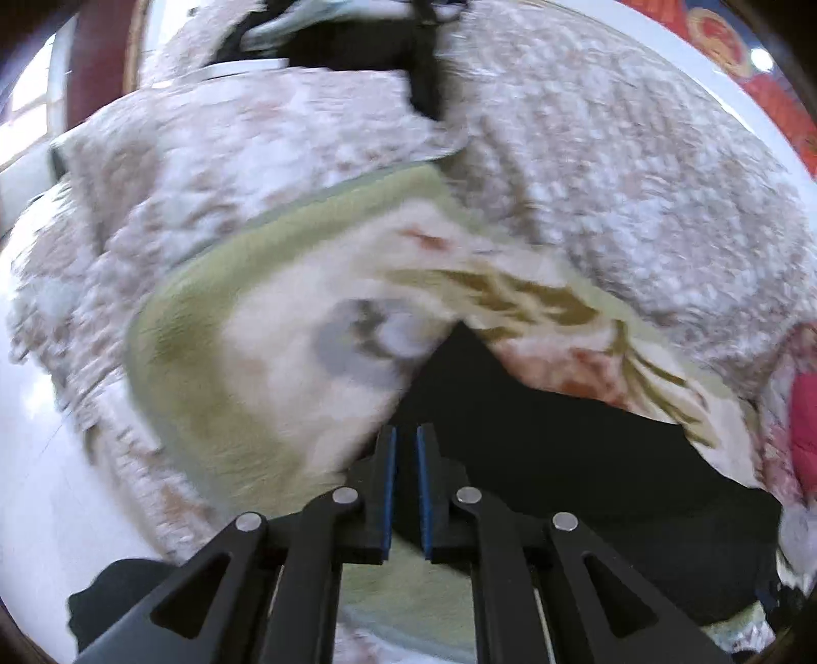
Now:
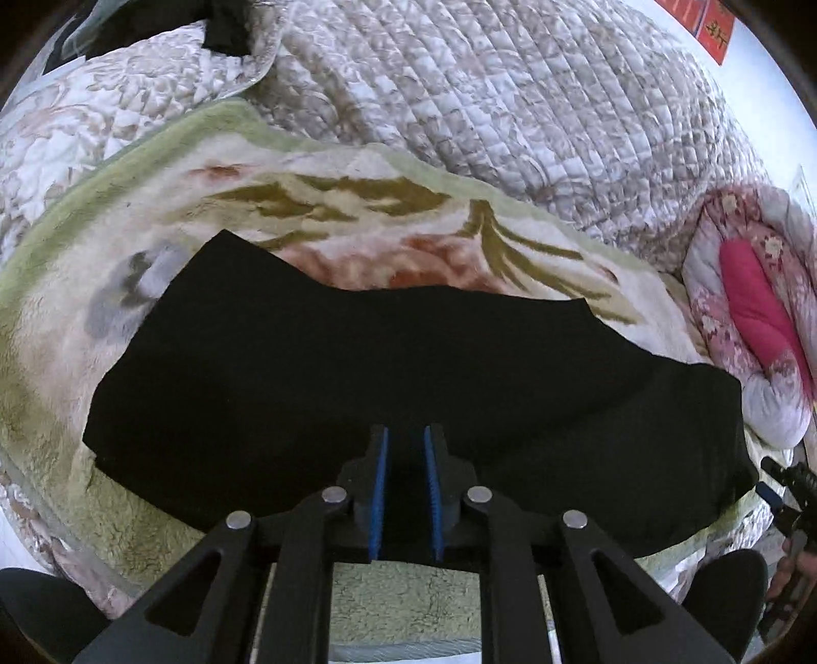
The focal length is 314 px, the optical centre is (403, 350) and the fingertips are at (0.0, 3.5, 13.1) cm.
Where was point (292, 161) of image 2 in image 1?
[494, 255]
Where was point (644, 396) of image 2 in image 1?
[709, 508]
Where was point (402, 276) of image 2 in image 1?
[569, 384]
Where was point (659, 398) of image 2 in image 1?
[720, 513]
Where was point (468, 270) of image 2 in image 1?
[613, 388]
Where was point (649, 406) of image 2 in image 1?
[711, 516]
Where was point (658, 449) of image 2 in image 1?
[710, 550]
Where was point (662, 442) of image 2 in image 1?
[713, 546]
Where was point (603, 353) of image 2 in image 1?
[689, 470]
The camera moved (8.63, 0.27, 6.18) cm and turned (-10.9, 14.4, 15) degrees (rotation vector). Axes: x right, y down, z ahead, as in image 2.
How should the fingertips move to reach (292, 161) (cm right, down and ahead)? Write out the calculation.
Same point in image 1: (494, 255)
Lens distortion: too large to triangulate
Depth by eye ~ 24.4 cm
Right of the camera ~ -10.5 cm
Down from the camera ~ -17.8 cm
Offset = (right, down, depth) - fingertips = (-10.5, -17.8, 24.4) - (0.0, 3.5, 13.1) = (-10.5, -21.3, 11.3) cm
Would the fingertips close on that exact spot? no
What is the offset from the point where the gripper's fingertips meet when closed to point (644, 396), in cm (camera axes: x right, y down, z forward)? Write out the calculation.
Same point in image 1: (709, 508)
Lens distortion: too large to triangulate
Depth by eye ~ 21.4 cm
Right of the camera ~ 21.2 cm
Down from the camera ~ 4.0 cm
Offset = (right, down, depth) - fingertips = (21.2, 4.0, 21.4) - (0.0, 3.5, 13.1) = (21.2, 0.5, 8.3) cm
Would the fingertips close on that exact spot? no
